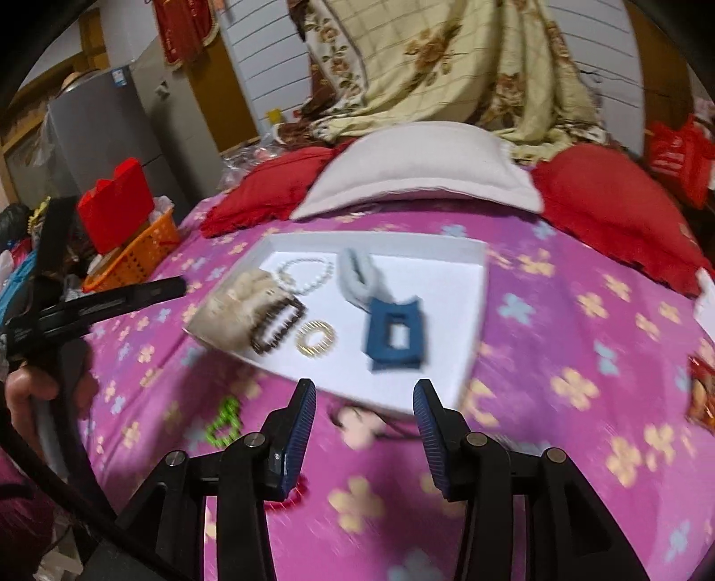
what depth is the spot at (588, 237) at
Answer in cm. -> Its depth is about 28 cm.
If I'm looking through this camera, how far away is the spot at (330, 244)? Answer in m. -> Looks like 0.38 m.
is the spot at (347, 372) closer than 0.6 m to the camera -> yes
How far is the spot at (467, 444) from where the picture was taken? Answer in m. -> It's roughly 0.07 m from the lens.
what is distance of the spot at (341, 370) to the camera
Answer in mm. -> Roughly 252 mm from the viewpoint.
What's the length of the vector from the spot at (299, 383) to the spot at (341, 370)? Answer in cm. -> Around 14 cm, point to point.
